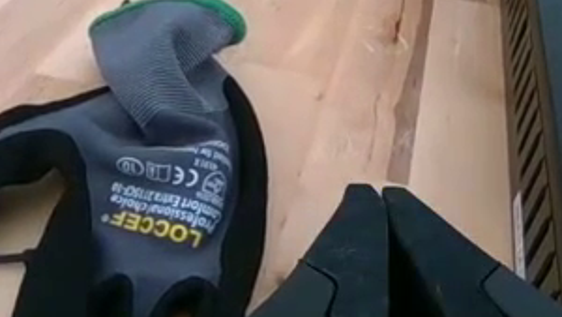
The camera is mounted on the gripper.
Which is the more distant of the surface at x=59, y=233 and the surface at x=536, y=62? the surface at x=536, y=62
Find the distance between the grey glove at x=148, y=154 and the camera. 22.0 centimetres
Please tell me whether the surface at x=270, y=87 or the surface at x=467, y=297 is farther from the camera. the surface at x=270, y=87
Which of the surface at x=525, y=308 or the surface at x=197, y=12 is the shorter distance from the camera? the surface at x=525, y=308
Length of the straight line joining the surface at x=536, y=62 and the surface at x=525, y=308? 20.2 centimetres
